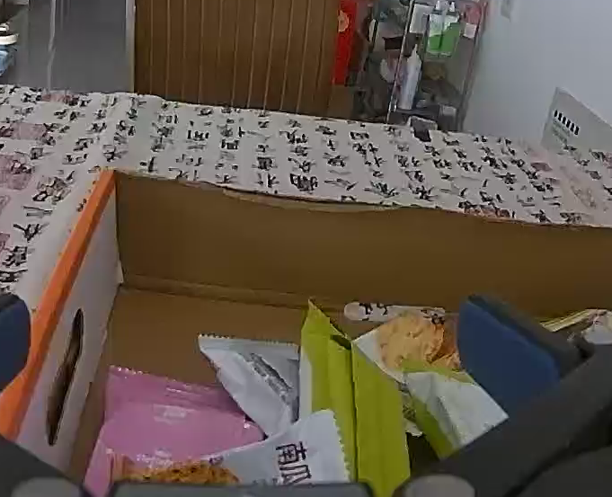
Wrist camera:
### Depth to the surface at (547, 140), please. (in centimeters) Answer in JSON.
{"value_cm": 156.0}

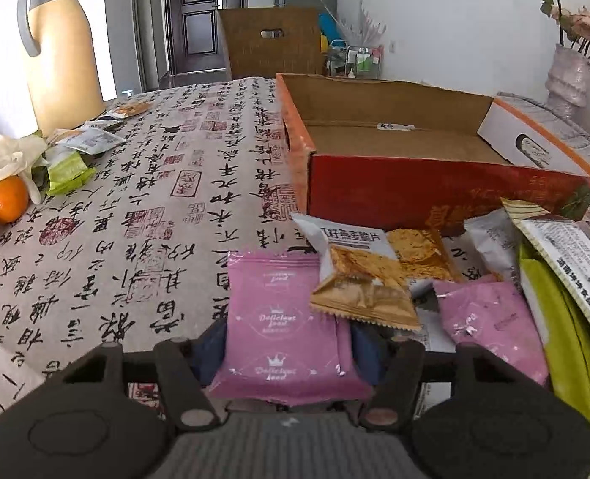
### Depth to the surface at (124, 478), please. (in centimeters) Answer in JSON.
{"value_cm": 3.6}

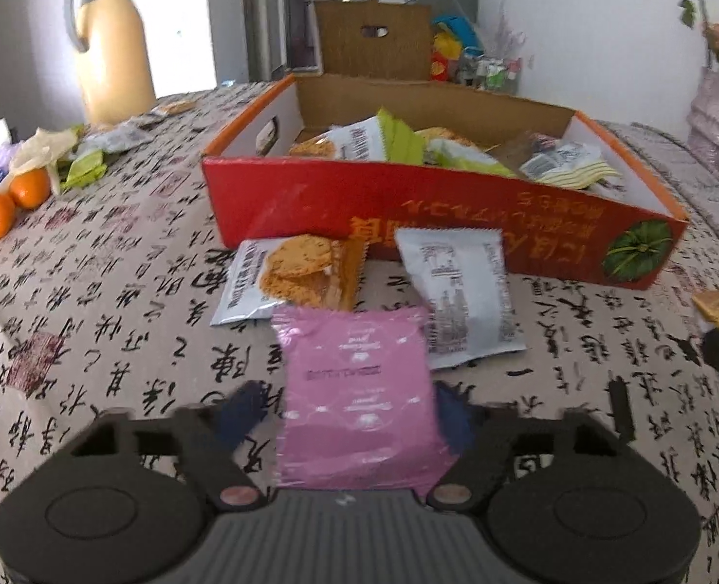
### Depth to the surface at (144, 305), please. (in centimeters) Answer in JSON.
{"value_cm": 19.8}

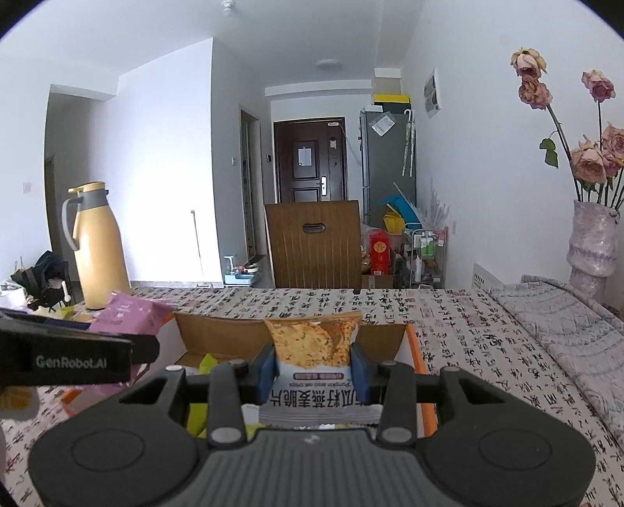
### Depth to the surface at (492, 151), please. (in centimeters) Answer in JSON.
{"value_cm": 105.8}

